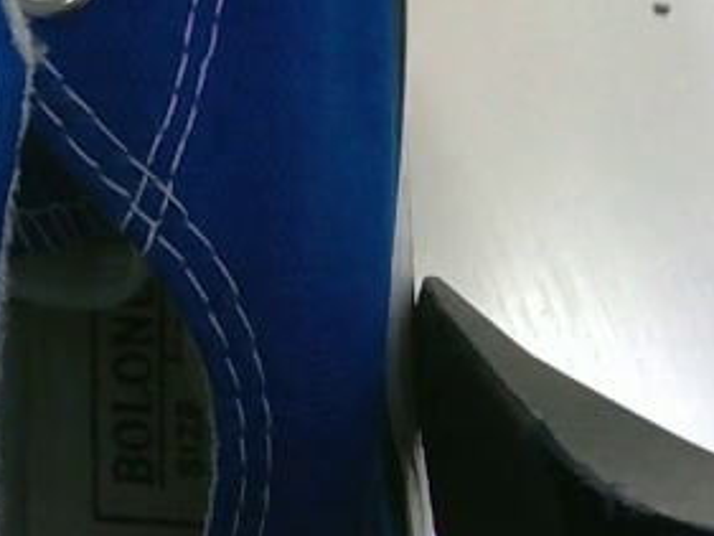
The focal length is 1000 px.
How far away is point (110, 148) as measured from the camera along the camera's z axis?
96 mm

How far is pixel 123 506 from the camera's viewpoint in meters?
0.120

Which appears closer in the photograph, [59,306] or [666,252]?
[59,306]

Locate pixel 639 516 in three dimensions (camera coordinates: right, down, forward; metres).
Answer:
(0.018, 0.016, 0.068)

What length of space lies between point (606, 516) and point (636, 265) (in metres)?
0.229

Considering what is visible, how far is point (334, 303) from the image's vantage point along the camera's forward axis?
0.364 ft

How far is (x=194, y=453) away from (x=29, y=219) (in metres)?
0.036

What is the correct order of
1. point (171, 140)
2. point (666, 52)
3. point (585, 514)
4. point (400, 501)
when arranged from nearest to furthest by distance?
point (585, 514) → point (171, 140) → point (400, 501) → point (666, 52)

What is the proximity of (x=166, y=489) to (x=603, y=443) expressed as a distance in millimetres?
55

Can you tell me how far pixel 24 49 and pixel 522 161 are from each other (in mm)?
230

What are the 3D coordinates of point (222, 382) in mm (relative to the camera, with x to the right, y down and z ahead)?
(-15, 12, 107)

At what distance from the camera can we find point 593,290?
0.961 ft

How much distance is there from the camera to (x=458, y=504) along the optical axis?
11.4 cm

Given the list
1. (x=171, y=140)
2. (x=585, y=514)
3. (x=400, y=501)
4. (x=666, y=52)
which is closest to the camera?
(x=585, y=514)

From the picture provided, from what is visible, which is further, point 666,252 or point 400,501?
point 666,252

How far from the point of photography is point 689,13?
0.291 meters

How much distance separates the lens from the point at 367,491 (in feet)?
0.389

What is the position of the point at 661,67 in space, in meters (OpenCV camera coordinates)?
(0.086, -0.058, 0.291)

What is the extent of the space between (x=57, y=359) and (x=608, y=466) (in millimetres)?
63

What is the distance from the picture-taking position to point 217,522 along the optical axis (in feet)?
0.364

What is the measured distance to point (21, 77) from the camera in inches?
3.03

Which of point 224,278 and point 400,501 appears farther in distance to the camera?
point 400,501

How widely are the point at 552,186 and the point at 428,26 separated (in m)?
0.059
